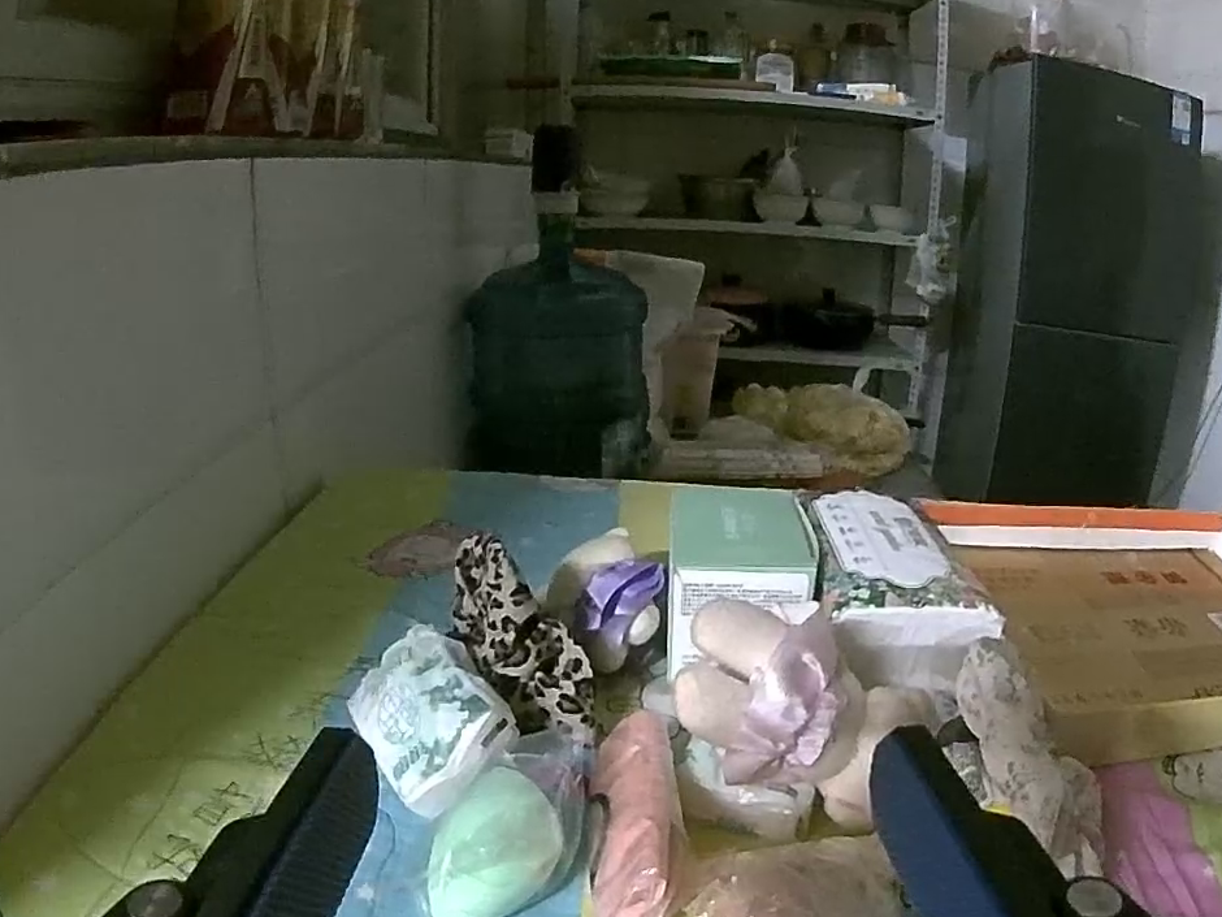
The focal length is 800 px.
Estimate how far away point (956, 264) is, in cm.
216.9
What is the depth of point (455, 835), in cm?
24.6
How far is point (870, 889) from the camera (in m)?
0.228
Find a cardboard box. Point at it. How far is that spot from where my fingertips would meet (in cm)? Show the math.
Where the fingertips would meet: at (626, 728), depth ~ 13.1 cm
Cardboard box: at (748, 545), depth ~ 36.2 cm
Forward = object depth - fingertip depth = 36.2 - 13.1 = 23.1 cm
Right of the fingertips ~ 5.5 cm
Down from the fingertips ~ -2.3 cm
Distance = sqrt(forward**2 + right**2 + down**2) = sqrt(23.1**2 + 5.5**2 + (-2.3)**2) = 23.9 cm
